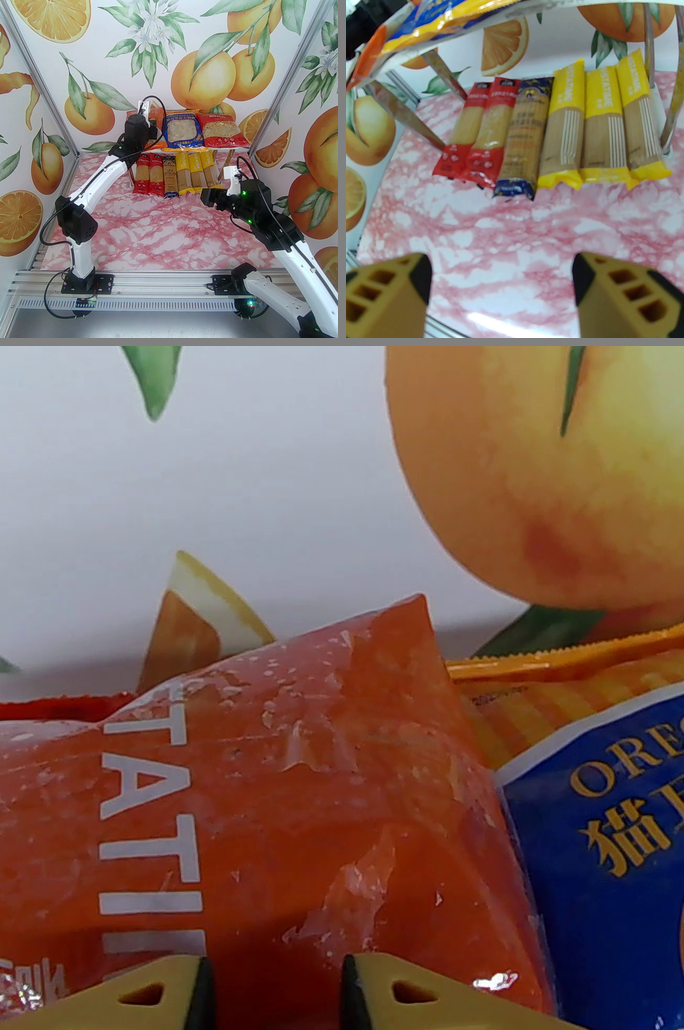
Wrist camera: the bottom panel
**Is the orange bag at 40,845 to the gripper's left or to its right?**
Left

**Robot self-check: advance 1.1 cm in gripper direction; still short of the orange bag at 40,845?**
Yes

